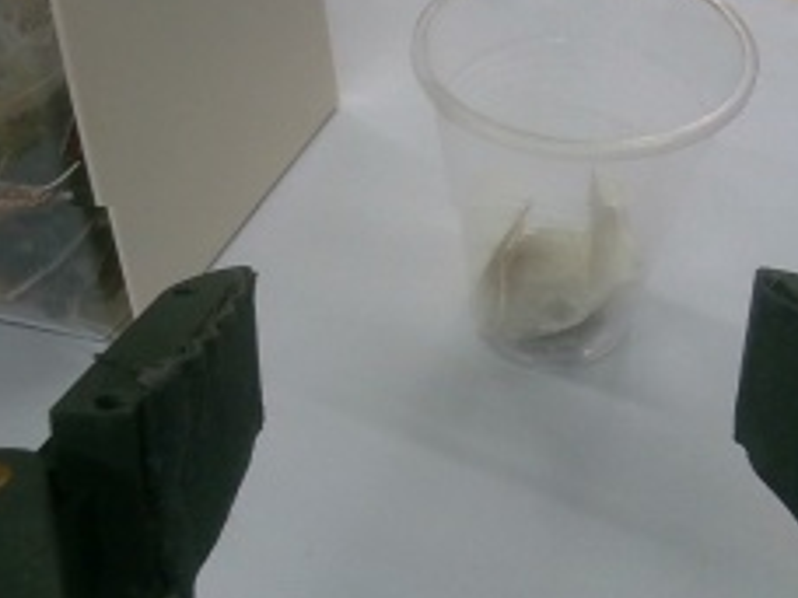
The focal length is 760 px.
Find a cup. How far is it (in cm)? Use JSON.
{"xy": [582, 61], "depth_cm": 19.1}
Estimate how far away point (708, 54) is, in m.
0.170
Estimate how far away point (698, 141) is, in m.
0.142
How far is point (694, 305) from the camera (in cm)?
23.1
